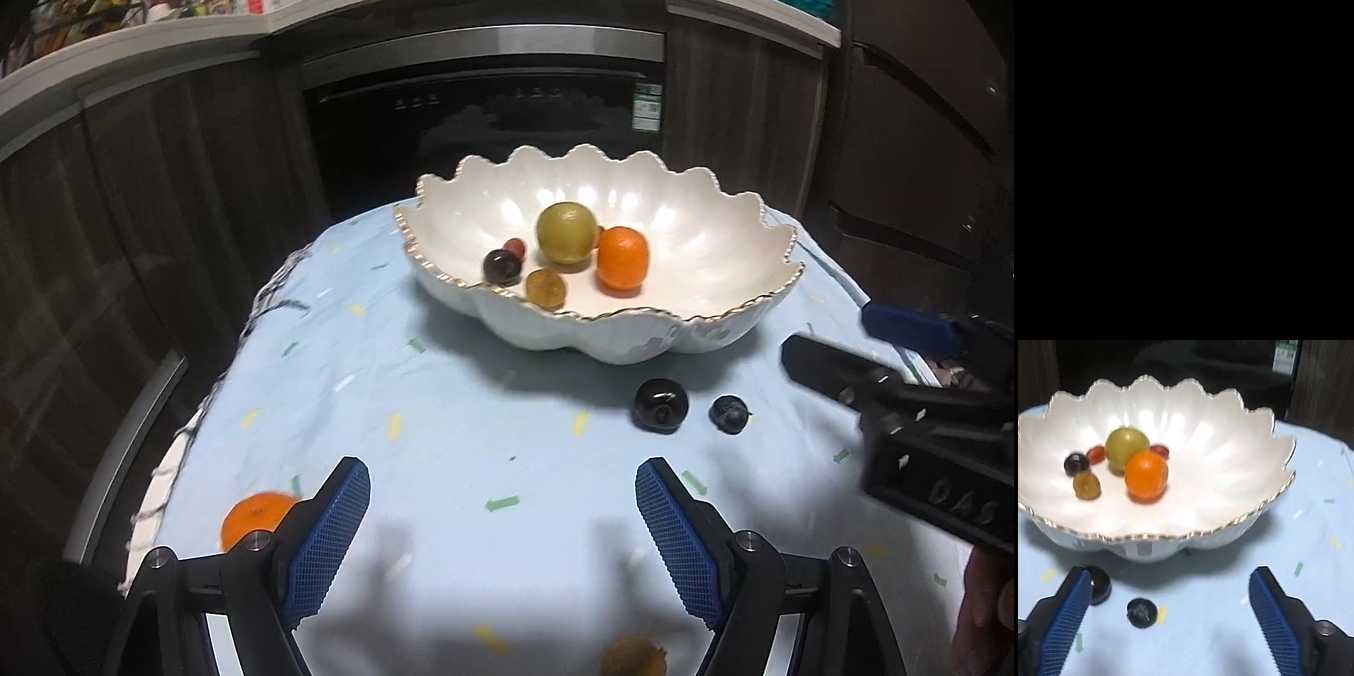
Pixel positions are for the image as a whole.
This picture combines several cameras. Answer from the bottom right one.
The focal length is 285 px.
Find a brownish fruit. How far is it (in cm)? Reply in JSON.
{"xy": [1086, 485], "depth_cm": 25.5}
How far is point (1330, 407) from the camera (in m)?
0.51
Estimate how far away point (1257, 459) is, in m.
0.28
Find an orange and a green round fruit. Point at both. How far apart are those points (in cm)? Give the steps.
Orange: at (1146, 476), depth ~ 24.5 cm
Green round fruit: at (1127, 447), depth ~ 27.3 cm
Offset in the image plane ~ 3.7 cm
Depth offset = 27.3 - 24.5 = 2.8 cm
Straight-line distance = sqrt(offset in the image plane**2 + depth offset**2) = sqrt(3.7**2 + 2.8**2) = 4.6 cm
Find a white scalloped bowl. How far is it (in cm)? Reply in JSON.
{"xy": [1148, 517], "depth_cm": 24.8}
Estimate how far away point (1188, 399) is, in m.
0.35
